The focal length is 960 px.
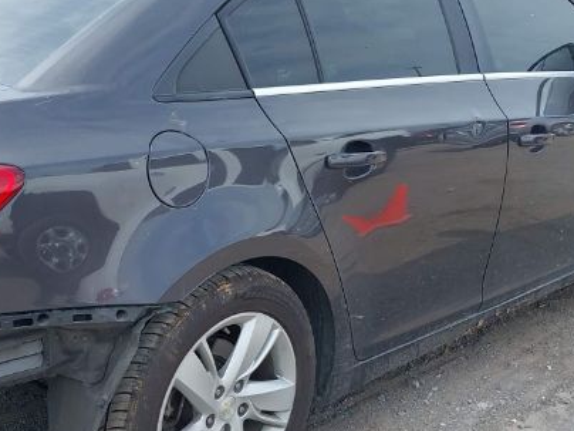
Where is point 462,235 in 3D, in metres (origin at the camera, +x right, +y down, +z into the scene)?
(0.59, 0.07, 3.34)

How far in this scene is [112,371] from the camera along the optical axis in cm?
230

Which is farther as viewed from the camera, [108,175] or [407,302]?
[407,302]

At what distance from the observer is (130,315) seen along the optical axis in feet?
7.40

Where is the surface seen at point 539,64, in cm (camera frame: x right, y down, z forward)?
(95, -57, 377)

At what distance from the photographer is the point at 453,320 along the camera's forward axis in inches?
137

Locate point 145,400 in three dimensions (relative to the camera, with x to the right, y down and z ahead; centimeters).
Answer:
(-35, 46, 237)

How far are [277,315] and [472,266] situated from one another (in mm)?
1020

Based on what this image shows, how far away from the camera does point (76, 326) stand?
219 centimetres

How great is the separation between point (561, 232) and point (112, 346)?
7.35ft

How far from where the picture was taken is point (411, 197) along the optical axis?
10.1ft

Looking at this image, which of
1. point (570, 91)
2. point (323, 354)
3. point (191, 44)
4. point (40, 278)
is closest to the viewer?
point (40, 278)

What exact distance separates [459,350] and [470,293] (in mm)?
640

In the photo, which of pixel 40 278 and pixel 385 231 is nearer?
pixel 40 278

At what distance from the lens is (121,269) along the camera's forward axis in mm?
2236

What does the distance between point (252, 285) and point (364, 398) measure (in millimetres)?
1207

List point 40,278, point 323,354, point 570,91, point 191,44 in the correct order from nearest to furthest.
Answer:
point 40,278, point 191,44, point 323,354, point 570,91

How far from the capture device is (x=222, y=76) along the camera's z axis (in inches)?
102

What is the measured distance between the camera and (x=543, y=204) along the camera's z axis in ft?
12.3

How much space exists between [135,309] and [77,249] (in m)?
0.21

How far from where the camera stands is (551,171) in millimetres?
3725

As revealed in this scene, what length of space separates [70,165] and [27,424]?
53.9 inches

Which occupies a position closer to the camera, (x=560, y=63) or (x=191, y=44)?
(x=191, y=44)
